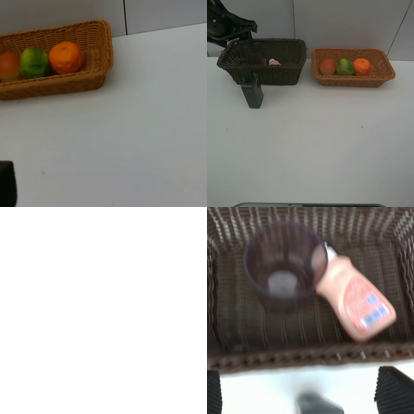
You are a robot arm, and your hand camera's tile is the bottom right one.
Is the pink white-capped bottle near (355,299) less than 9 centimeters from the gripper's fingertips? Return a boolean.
False
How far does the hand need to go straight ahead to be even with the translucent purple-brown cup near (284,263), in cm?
21.2 centimeters or so.
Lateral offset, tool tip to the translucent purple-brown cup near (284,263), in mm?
From here, 13 millimeters left.
